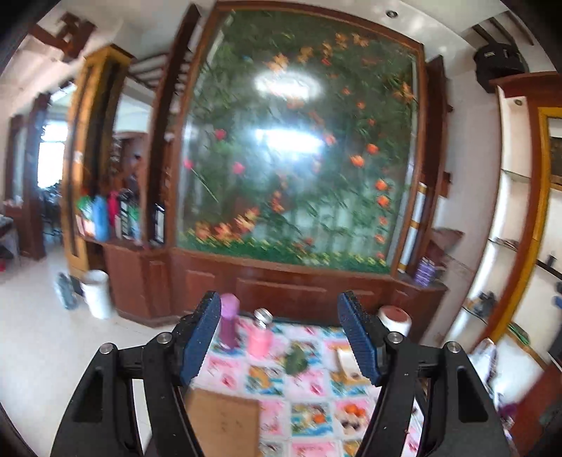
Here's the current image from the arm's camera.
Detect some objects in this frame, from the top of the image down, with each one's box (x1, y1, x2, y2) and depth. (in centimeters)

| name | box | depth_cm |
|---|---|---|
| glass display case | [176, 9, 420, 273] | 137.1 |
| pink bottle | [108, 191, 119, 227] | 148.9 |
| blue bottle | [92, 195, 110, 242] | 128.7 |
| purple bottle | [219, 294, 240, 349] | 68.0 |
| white container | [378, 305, 412, 336] | 137.0 |
| pink bottle | [247, 308, 273, 358] | 67.2 |
| green leaf | [285, 346, 308, 376] | 66.0 |

